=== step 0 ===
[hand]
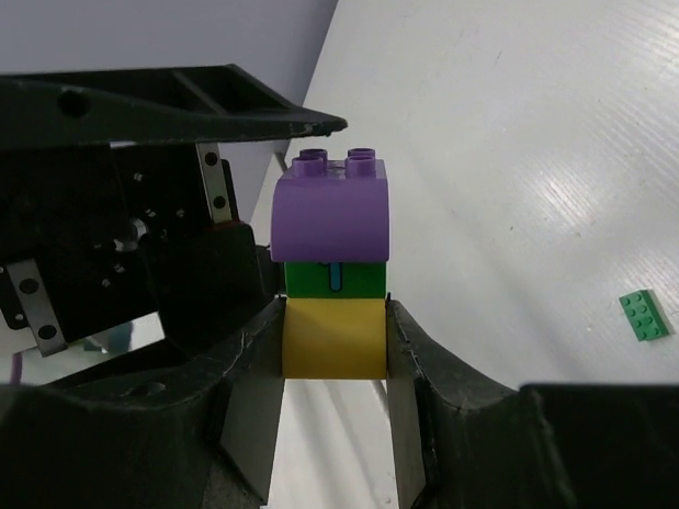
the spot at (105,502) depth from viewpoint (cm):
5
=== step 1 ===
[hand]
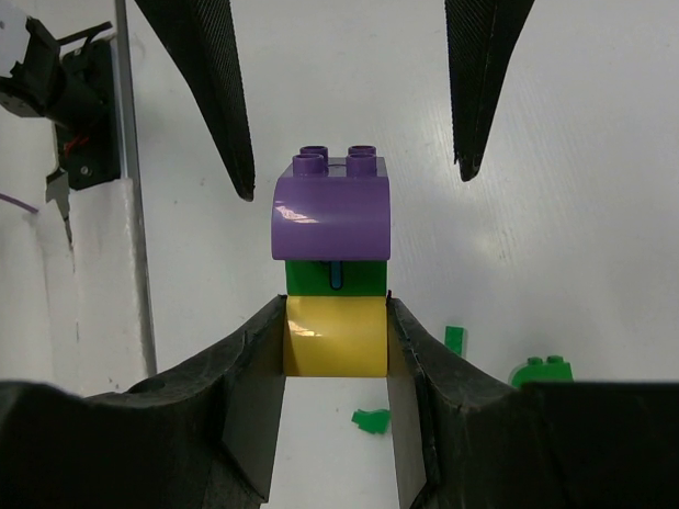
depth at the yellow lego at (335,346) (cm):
13
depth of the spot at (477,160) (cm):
14
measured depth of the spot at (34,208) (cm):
57
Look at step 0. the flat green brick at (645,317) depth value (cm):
28
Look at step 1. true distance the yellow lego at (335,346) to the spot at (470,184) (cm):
32
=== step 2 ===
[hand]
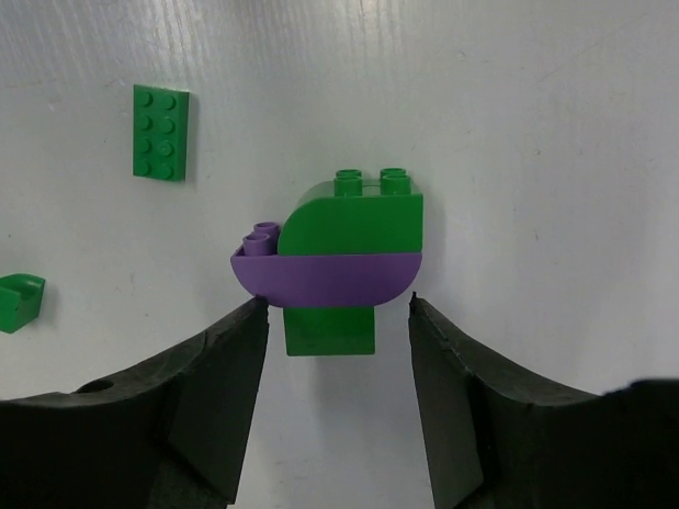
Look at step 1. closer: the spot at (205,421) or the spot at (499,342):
spot at (205,421)
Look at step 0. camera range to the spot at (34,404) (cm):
4
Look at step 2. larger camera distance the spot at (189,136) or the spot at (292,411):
spot at (292,411)
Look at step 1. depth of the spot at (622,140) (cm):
38
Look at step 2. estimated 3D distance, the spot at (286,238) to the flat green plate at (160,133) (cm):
6
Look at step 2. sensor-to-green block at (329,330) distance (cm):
15
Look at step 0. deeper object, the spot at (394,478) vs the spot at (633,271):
spot at (394,478)
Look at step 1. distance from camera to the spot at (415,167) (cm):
43
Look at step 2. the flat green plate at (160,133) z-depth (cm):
15
